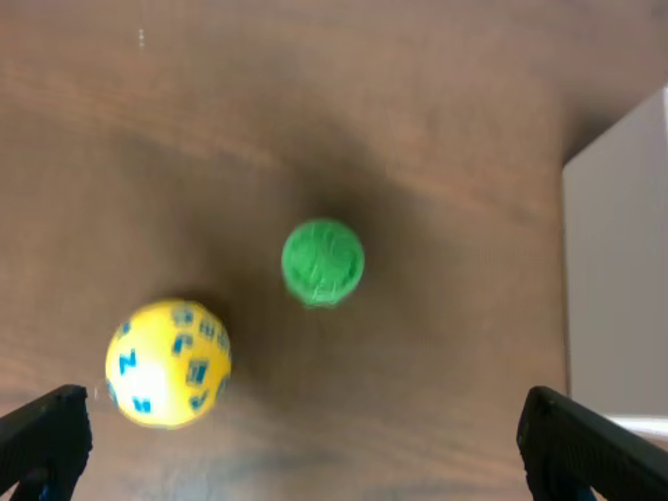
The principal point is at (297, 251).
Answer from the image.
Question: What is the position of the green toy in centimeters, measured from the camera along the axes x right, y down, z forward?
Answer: (1.6, -0.1, 28.3)

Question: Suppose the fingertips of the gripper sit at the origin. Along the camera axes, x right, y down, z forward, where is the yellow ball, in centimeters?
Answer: (-6.2, 1.3, 12.7)

